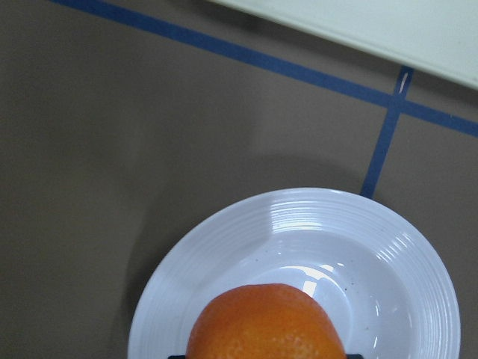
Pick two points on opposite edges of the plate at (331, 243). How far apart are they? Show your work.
Physical size ≈ 19.3 cm
Edges: (153, 273), (447, 273)
Size in the image = 447 − 153 = 294 px
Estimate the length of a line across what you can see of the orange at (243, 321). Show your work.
Physical size ≈ 6.0 cm
Edges: (196, 321), (330, 321)
Size in the image = 330 − 196 = 134 px
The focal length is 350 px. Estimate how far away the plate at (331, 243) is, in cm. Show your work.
Depth = focal length × physical size / size in the image = 350 × 19.3 / 294 = 23.0 cm
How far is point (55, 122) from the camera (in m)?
0.234
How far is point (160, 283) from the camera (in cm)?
21.7
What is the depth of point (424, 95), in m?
0.255
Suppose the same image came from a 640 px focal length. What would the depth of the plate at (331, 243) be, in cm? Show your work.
Depth = focal length × physical size / size in the image = 640 × 19.3 / 294 = 42.0 cm
